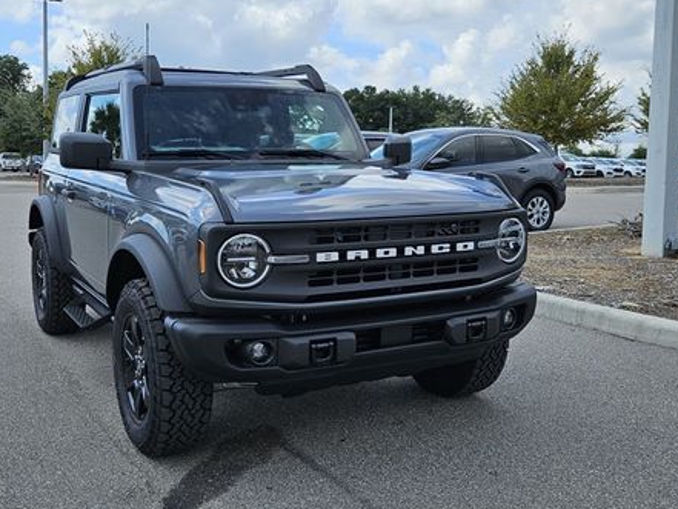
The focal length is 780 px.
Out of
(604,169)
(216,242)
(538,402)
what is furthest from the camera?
(604,169)

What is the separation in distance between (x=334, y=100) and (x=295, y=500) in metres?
2.70

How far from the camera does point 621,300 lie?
21.8 ft

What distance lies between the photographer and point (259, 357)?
3181mm

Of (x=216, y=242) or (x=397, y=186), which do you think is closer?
(x=216, y=242)

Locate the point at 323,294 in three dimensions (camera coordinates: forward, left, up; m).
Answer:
(3.30, 0.07, -0.17)

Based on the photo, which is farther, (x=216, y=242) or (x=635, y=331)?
(x=635, y=331)

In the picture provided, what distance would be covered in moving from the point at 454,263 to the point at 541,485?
1047 millimetres

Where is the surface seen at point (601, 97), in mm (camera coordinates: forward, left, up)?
(29926, -10137, 6055)

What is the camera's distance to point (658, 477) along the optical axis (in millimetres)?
3490

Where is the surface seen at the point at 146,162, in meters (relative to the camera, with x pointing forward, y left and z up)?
(4.18, 1.04, 0.50)

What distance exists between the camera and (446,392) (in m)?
4.47

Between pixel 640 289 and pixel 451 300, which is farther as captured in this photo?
pixel 640 289

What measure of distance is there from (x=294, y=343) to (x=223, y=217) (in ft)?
1.93

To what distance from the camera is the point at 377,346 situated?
133 inches

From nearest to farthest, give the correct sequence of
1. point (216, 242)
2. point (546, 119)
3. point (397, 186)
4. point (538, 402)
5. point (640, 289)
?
point (216, 242)
point (397, 186)
point (538, 402)
point (640, 289)
point (546, 119)

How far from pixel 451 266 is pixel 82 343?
330 cm

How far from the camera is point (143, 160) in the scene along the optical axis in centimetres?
423

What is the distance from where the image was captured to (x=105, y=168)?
13.5 feet

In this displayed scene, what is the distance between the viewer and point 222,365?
3.15 meters

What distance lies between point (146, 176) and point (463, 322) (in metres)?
1.77

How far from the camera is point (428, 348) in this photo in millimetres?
3496

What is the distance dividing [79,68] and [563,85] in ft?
67.7
